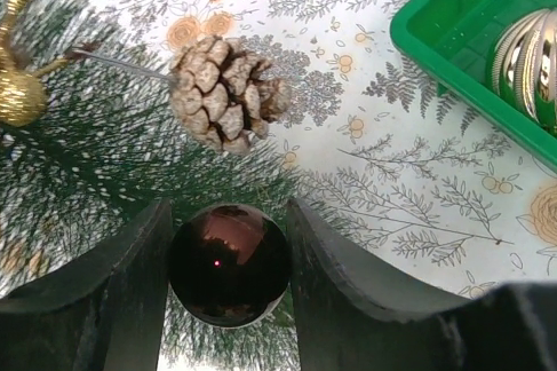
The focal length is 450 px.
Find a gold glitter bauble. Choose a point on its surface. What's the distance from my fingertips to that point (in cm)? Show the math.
Where the fingertips would meet: at (226, 212), depth ≈ 14.9 cm
Gold glitter bauble: at (15, 94), depth ≈ 9.8 cm
Forward = object depth - fingertip depth = 9.8 - 14.9 = -5.1 cm
Right of the fingertips ≈ -4.6 cm
Down from the fingertips ≈ -3.2 cm
Distance = sqrt(forward^2 + right^2 + down^2) = sqrt((-5.1)^2 + (-4.6)^2 + (-3.2)^2) = 7.6 cm
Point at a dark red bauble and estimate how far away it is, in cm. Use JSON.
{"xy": [229, 254], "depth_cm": 12.0}
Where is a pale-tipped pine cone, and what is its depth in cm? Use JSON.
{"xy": [223, 102], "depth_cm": 14.3}
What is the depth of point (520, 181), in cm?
30.6
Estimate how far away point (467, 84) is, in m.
0.280
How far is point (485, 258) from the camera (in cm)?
30.2
